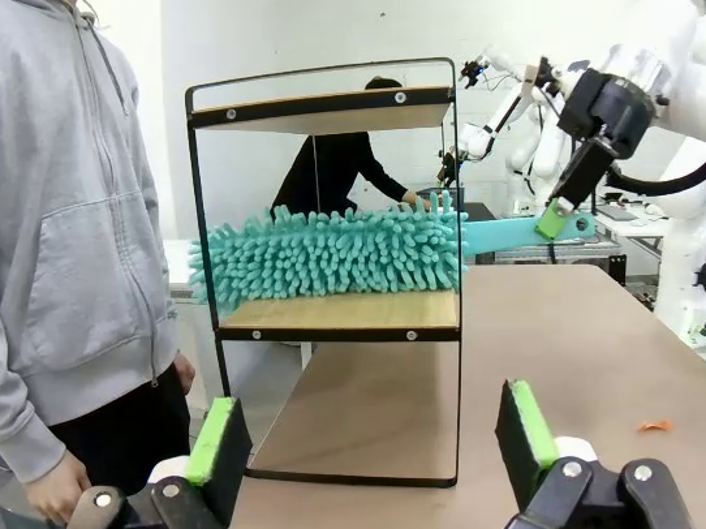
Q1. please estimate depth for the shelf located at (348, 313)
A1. Roughly 39 cm.

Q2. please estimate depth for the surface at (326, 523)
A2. Roughly 36 cm.

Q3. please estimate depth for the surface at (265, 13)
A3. Roughly 323 cm.

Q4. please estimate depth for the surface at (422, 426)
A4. Roughly 50 cm.

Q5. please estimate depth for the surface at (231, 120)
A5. Roughly 34 cm.

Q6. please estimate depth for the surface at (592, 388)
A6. Roughly 53 cm.

